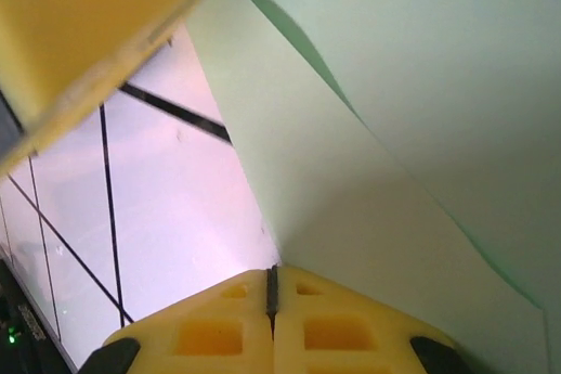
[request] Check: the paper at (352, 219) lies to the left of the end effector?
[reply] Nope.
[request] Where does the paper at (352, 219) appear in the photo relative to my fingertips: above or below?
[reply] Above.
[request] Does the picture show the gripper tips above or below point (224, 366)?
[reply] Above.
